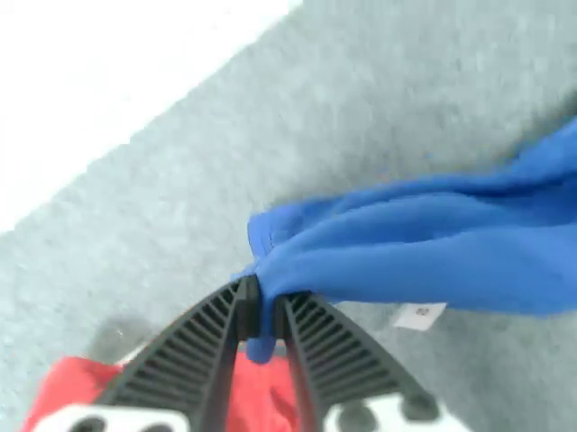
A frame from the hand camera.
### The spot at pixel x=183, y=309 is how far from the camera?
363 millimeters

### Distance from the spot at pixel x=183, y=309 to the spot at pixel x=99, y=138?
203 millimeters

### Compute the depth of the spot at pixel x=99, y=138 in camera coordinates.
425 millimeters

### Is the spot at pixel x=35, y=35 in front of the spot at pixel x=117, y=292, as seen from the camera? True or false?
true

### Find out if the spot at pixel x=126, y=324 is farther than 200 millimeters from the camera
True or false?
true

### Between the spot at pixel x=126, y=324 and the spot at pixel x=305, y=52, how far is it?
305 millimeters

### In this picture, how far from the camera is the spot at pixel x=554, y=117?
313 millimeters

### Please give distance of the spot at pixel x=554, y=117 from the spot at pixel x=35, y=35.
409 millimeters

